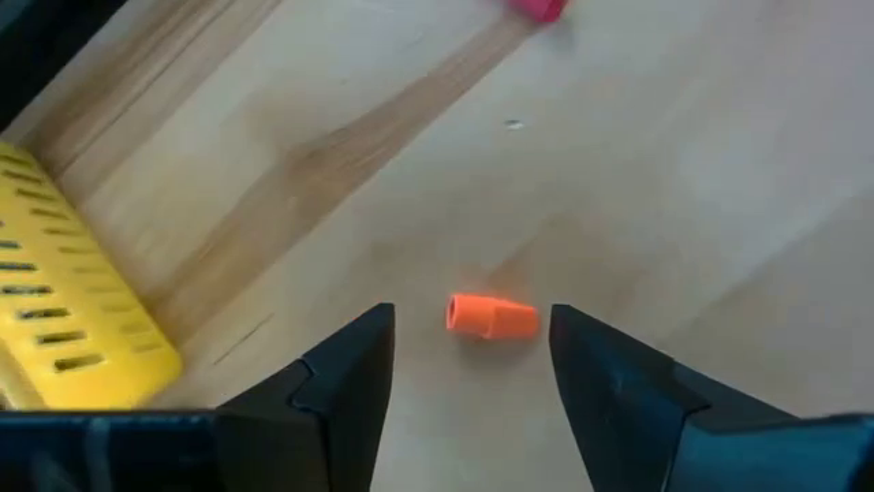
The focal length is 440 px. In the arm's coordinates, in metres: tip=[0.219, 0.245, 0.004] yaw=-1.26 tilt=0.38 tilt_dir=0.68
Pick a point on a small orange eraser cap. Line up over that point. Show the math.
Small orange eraser cap: at (492, 317)
Where the gripper would land: (483, 318)
Error right in the picture: about 0.003 m
Error up in the picture: about 0.000 m
Picture right, in the arm's axes = (cos(yaw), sin(yaw)) = (cos(-1.26), sin(-1.26)) = (0.306, -0.952)
Picture up, in the arm's axes = (-sin(yaw), cos(yaw)) = (0.952, 0.306)
Move = error right * picture right + error up * picture up = 0.003 * (0.306, -0.952) + 0.000 * (0.952, 0.306) = (0.001, -0.003) m
New position = tip + move = (0.219, 0.245) + (0.001, -0.003) = (0.220, 0.242) m
Distance to move = sqrt(0.001^2 + (-0.003)^2) = 0.003 m
Lined up before the move (within 0.02 m)? 0.003 < 0.02, so yes
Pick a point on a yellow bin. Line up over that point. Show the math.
Yellow bin: at (62, 293)
Where the gripper would land: (483, 318)
Error right in the picture: about -0.114 m
Error up in the picture: about 0.008 m
Picture right, in the arm's axes = (cos(yaw), sin(yaw)) = (cos(-1.26), sin(-1.26)) = (0.306, -0.952)
Picture up, in the arm's axes = (-sin(yaw), cos(yaw)) = (0.952, 0.306)
Move = error right * picture right + error up * picture up = -0.114 * (0.306, -0.952) + 0.008 * (0.952, 0.306) = (-0.027, 0.111) m
New position = tip + move = (0.219, 0.245) + (-0.027, 0.111) = (0.192, 0.356) m
Distance to move = sqrt((-0.027)^2 + 0.111^2) = 0.114 m
Lined up before the move (within 0.02 m)? 0.114 >= 0.02, so no
